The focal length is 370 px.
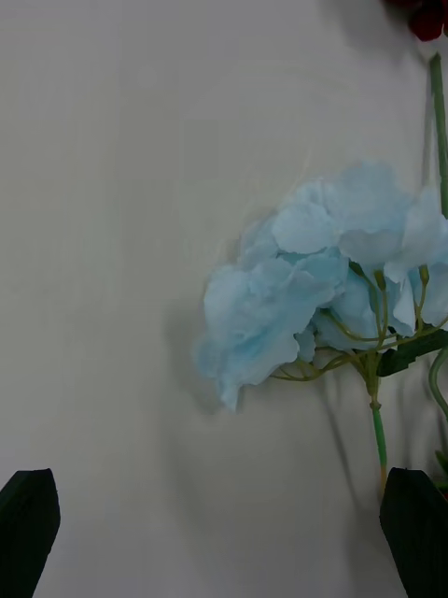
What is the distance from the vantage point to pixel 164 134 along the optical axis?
0.682 feet

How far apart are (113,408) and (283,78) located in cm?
22.1

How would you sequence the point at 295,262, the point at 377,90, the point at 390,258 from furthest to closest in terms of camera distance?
the point at 377,90
the point at 295,262
the point at 390,258

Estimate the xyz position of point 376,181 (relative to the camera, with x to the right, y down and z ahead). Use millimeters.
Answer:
(74, -57, 175)

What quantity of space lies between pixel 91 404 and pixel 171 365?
46 mm

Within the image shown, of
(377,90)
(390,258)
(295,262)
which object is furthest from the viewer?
(377,90)

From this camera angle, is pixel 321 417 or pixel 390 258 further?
pixel 321 417

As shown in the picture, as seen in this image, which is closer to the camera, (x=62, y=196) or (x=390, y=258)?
(x=390, y=258)

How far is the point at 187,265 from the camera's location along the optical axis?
0.206 meters

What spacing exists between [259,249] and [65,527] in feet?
0.569

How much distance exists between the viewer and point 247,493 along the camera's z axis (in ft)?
0.673

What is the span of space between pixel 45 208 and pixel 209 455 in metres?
0.159

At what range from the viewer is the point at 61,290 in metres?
0.190

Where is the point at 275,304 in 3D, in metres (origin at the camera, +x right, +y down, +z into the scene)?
(0.024, 0.002, 0.163)

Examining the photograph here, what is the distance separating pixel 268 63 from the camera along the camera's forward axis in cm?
22.6

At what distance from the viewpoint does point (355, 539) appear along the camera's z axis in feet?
0.716

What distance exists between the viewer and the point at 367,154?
238 millimetres

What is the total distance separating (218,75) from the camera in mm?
218

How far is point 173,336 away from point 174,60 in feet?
0.528

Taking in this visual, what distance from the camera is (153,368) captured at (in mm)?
198

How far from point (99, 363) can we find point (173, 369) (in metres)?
0.039

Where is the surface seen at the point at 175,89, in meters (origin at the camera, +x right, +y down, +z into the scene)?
(-0.027, -0.122, 0.211)
